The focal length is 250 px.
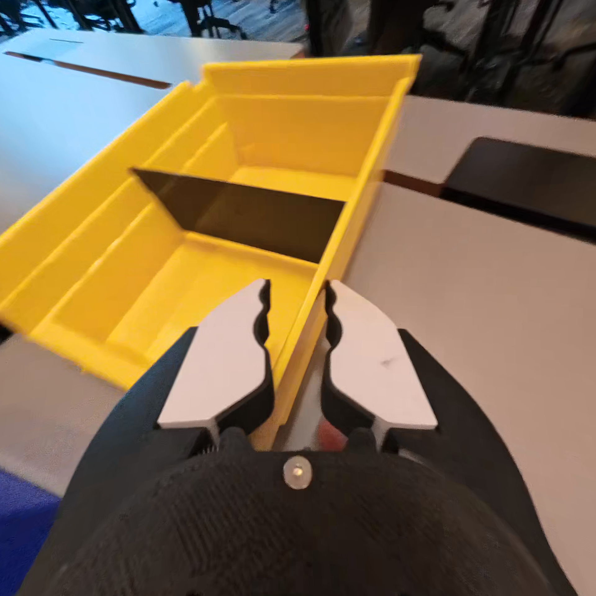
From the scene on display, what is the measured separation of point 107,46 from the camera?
0.588 metres

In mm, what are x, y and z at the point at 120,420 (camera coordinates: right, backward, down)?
(-45, -63, 31)

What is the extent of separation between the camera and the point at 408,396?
2.73 inches

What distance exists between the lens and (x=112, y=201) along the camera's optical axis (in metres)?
0.201

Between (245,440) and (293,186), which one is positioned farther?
(293,186)

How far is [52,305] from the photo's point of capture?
182 millimetres

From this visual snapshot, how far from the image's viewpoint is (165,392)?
0.070 meters

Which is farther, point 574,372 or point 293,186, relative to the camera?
point 293,186

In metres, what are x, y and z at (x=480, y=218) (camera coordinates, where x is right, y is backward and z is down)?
(0.172, -0.236, -0.075)

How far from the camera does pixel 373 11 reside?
1322 millimetres

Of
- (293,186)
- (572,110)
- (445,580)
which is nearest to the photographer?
(445,580)

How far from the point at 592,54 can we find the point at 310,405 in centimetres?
268.0

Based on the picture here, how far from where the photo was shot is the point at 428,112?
12.98 inches

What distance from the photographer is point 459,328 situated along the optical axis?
0.190m

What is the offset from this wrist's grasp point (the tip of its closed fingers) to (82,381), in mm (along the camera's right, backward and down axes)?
(-188, -74, 81)

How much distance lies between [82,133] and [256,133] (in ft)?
0.998

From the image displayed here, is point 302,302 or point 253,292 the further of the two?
point 302,302

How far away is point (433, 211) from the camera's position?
0.816 feet

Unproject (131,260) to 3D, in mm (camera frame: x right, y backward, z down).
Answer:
(-149, -224, -33)

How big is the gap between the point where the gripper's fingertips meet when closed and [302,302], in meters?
0.068

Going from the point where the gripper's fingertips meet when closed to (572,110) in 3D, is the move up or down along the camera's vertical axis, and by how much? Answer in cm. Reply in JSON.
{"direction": "up", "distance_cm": 71.1}

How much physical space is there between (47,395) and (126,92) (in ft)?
1.601

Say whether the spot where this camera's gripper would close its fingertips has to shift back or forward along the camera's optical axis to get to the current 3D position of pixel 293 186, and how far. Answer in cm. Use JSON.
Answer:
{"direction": "forward", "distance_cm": 13.9}

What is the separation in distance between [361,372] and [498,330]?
16.8 cm

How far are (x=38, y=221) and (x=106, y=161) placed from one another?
0.214 feet

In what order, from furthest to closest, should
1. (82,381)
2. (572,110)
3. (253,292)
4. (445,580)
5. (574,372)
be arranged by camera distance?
1. (572,110)
2. (82,381)
3. (574,372)
4. (253,292)
5. (445,580)

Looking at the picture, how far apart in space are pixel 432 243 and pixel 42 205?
303 millimetres
